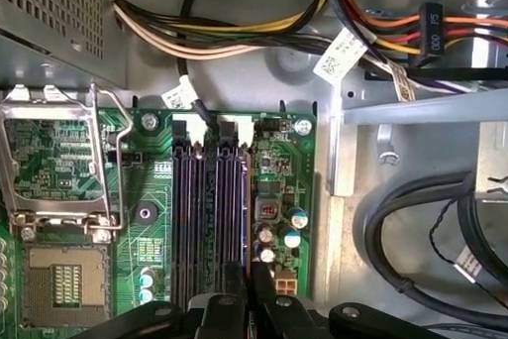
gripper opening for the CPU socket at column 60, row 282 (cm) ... 4.0
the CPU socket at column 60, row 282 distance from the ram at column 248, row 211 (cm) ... 9.8
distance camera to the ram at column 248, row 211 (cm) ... 17.2
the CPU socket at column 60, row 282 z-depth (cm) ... 18.8
